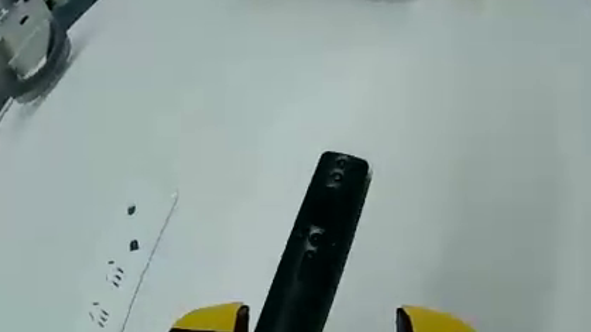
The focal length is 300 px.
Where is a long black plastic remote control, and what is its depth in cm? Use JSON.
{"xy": [304, 283], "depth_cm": 17.9}
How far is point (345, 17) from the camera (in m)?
0.327
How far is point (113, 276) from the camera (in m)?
0.195
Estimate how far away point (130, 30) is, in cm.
38.3
